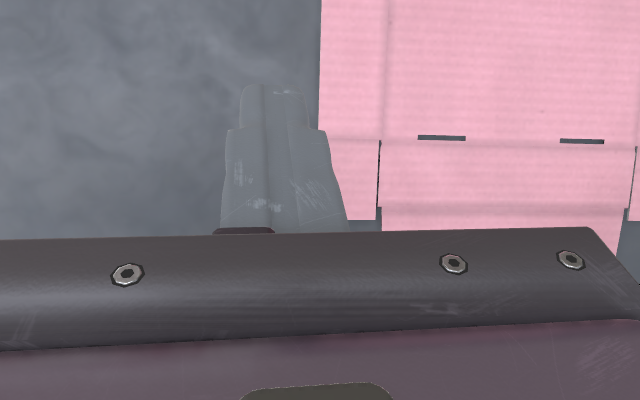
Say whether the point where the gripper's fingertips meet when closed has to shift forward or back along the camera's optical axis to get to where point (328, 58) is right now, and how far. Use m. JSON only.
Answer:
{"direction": "forward", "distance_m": 0.170}

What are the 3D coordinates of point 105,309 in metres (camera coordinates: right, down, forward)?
(-0.029, 0.015, 0.064)

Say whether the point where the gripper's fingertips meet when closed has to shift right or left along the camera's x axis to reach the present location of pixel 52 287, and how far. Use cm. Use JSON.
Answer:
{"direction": "left", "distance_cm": 2.2}

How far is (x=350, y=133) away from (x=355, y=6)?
8.7cm

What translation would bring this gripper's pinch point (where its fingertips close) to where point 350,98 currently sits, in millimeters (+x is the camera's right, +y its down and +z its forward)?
(38, -42, 176)

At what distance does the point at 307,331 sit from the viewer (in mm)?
66

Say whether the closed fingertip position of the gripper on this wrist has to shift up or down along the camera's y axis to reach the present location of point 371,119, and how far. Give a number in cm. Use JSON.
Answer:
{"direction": "up", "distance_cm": 2.8}

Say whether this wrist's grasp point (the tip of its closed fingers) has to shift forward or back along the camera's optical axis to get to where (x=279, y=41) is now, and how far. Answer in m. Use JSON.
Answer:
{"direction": "forward", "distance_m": 0.166}

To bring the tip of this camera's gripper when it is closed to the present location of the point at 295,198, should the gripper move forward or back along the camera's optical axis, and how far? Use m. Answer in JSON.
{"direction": "back", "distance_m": 0.052}

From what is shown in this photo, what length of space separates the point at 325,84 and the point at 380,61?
0.043 meters

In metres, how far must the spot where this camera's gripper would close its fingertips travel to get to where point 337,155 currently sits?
0.184

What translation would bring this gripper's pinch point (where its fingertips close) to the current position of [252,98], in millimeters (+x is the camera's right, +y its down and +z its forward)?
(-4, -1, -17)

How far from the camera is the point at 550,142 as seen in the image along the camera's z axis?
0.359 meters

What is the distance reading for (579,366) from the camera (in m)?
0.062

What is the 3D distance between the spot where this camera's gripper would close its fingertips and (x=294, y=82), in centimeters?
18.0

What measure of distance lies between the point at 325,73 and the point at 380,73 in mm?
40

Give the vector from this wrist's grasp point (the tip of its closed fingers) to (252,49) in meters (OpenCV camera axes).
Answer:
(-0.030, -0.074, 0.165)

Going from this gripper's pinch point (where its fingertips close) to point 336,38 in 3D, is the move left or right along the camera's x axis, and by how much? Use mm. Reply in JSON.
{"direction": "right", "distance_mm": 28}

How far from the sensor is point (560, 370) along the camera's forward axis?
6.1 centimetres

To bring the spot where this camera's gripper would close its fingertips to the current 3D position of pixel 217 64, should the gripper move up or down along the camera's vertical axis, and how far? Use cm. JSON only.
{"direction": "up", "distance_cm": 6.3}
